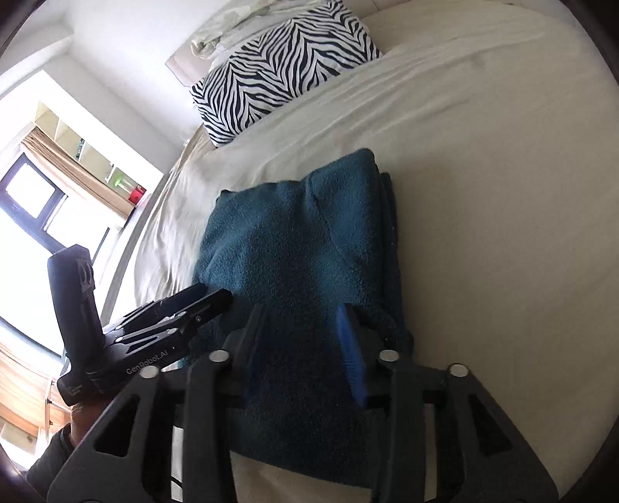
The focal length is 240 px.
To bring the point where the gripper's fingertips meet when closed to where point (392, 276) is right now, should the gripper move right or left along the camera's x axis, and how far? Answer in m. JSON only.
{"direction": "right", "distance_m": 0.055}

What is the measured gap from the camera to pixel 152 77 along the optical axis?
1310mm

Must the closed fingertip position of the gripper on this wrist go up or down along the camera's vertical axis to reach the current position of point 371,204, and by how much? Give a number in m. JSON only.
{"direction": "up", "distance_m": 0.070}

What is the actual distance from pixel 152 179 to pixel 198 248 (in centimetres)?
195.6

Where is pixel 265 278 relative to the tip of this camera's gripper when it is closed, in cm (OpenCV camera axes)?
(-3.1, -1.4, 5.7)

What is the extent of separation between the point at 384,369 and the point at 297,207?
174 mm

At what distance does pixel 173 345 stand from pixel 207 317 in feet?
0.15

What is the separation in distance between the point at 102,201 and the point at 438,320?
8.920 ft

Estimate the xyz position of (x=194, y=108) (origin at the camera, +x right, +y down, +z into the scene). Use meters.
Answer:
(-0.923, -1.183, 1.613)

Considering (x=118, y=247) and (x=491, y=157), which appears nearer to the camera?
(x=491, y=157)

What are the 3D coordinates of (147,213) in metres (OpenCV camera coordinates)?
(-1.165, -0.268, 1.502)

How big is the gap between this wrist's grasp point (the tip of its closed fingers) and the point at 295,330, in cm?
2.8

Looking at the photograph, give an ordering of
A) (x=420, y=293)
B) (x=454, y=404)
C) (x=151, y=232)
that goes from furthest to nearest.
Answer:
1. (x=151, y=232)
2. (x=420, y=293)
3. (x=454, y=404)

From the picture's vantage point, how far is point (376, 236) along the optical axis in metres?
0.15

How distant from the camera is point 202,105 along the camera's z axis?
64.3 centimetres

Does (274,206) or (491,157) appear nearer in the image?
(491,157)

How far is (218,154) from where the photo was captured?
64.6 centimetres

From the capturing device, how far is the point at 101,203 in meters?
1.75

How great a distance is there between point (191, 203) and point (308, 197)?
1.389ft

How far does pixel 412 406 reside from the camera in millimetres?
53

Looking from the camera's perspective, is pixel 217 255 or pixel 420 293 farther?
pixel 217 255

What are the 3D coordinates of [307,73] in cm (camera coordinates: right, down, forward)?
(0.9, -46.0, 50.7)

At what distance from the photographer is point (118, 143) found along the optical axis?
143.5 cm

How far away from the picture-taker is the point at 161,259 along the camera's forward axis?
480mm

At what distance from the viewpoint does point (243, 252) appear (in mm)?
217

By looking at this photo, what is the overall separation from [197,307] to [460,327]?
0.627 ft

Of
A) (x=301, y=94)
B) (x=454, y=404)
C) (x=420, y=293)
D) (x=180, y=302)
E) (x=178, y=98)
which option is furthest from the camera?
(x=178, y=98)
